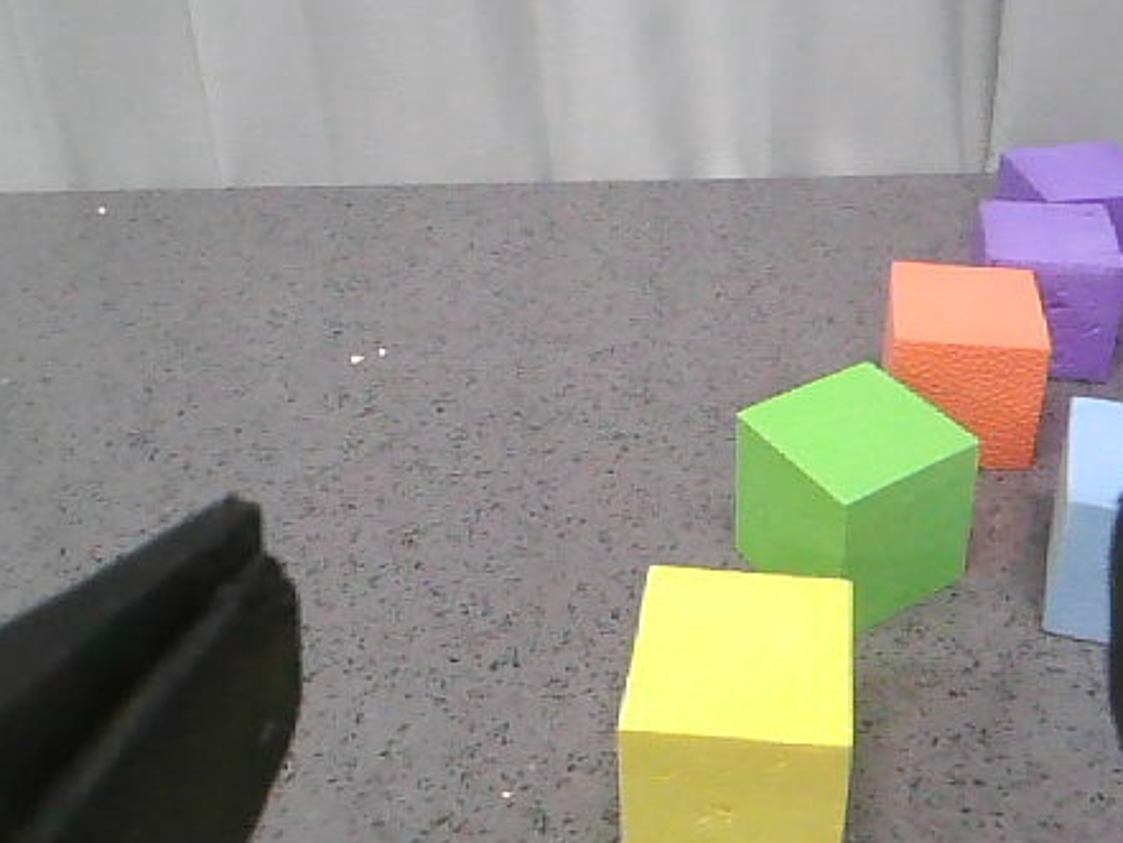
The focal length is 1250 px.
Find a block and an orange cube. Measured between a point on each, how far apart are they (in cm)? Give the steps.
Block: pixel (739, 694), depth ≈ 32.7 cm
Orange cube: pixel (966, 329), depth ≈ 48.4 cm
Gap in the image plane ≈ 13.0 cm
Depth gap = 48.4 - 32.7 = 15.7 cm
Distance = √(gap in the image plane² + depth gap²) = √(13.0² + 15.7²) = 20.4 cm
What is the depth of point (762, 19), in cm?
69.6
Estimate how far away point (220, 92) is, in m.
0.69
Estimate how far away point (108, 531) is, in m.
0.47
